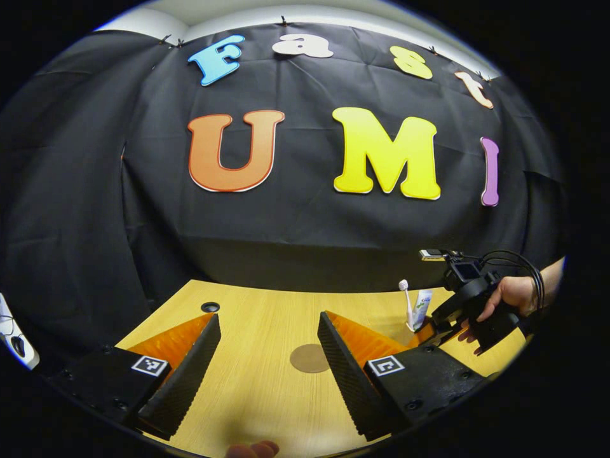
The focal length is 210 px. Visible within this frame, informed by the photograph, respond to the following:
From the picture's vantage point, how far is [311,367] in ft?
1.023

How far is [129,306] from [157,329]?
31.9 cm

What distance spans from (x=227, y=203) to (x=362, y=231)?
41.0 centimetres

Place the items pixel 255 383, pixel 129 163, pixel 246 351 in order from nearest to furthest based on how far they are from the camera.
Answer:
1. pixel 255 383
2. pixel 246 351
3. pixel 129 163

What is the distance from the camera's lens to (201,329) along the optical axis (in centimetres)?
10.5

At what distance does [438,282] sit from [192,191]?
934mm

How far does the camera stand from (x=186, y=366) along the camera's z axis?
0.064m

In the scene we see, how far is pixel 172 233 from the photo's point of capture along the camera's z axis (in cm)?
57.2

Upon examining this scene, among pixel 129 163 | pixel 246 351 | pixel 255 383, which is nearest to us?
pixel 255 383

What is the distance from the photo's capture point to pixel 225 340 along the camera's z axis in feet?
1.197

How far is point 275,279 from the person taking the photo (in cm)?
61.8

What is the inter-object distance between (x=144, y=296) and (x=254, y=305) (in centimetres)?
46.0

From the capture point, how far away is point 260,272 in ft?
2.008

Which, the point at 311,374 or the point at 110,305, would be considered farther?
the point at 110,305

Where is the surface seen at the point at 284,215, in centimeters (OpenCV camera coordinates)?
(-5.8, -4.2, 57.8)

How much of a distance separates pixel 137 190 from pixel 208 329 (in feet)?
2.257

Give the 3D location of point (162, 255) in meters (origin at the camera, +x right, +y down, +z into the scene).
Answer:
(-0.510, 0.108, 0.601)

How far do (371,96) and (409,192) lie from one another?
37.2 cm

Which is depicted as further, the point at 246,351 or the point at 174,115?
the point at 174,115

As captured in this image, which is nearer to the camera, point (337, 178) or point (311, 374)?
point (311, 374)

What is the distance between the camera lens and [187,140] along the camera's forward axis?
0.550 m

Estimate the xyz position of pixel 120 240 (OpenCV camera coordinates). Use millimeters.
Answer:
(-610, 41, 470)

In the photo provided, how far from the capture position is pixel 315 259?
60.0cm
